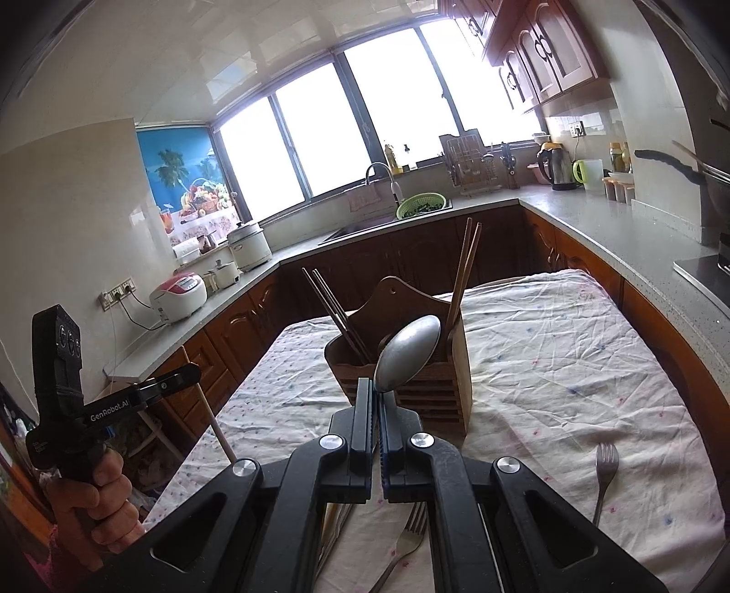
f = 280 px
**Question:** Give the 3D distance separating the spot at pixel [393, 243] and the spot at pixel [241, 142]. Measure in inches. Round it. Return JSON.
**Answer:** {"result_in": 73}

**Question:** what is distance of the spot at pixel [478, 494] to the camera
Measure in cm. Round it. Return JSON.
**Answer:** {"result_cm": 6}

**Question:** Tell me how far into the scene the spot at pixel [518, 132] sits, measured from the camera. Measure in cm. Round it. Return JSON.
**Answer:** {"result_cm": 149}

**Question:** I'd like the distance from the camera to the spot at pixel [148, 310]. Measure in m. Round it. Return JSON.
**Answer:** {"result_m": 1.25}

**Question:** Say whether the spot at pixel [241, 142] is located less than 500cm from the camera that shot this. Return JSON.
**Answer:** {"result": true}

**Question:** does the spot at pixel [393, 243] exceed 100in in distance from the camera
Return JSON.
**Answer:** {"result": false}

